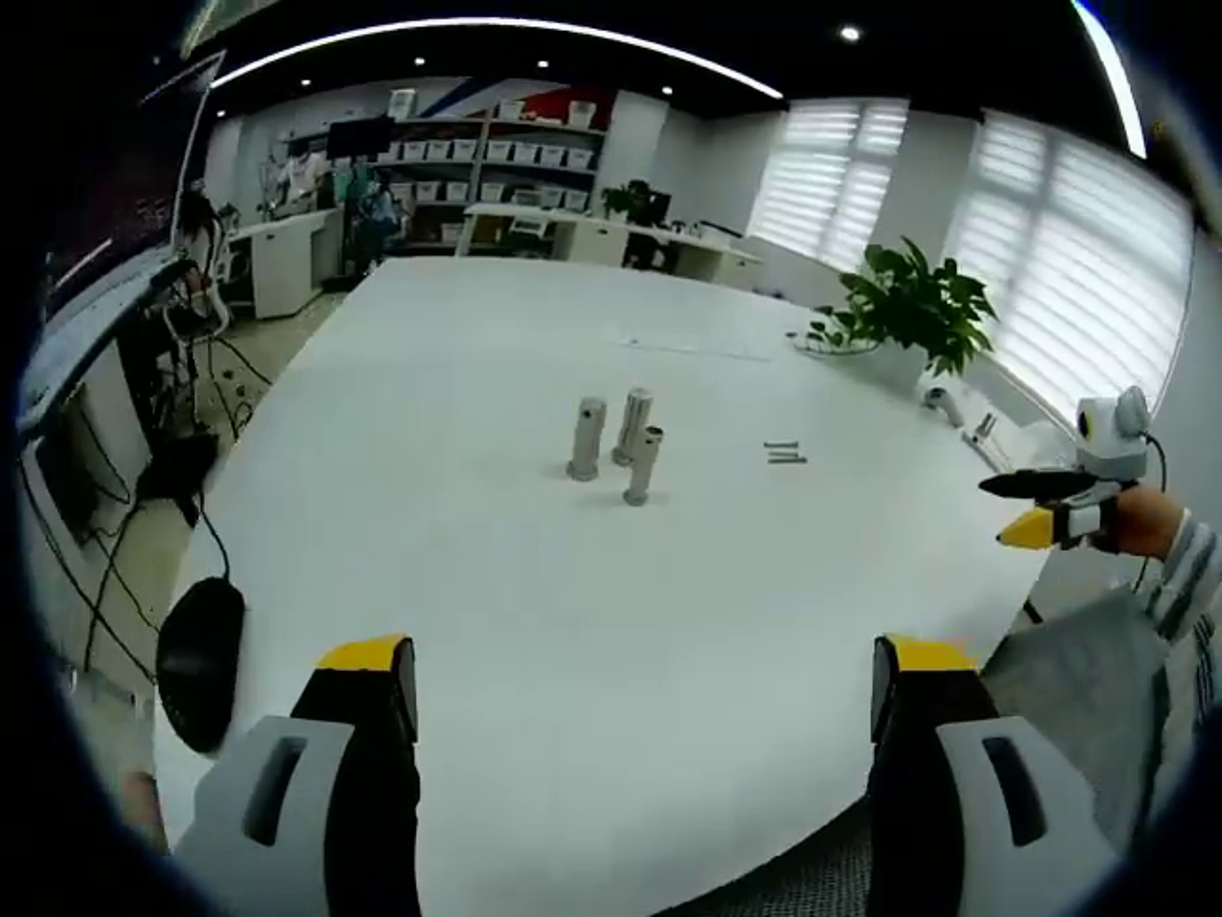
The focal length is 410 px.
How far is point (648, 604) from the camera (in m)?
0.226
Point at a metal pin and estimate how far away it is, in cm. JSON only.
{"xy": [592, 415], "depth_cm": 27.2}
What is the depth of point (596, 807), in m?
0.129
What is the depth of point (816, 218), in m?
2.611
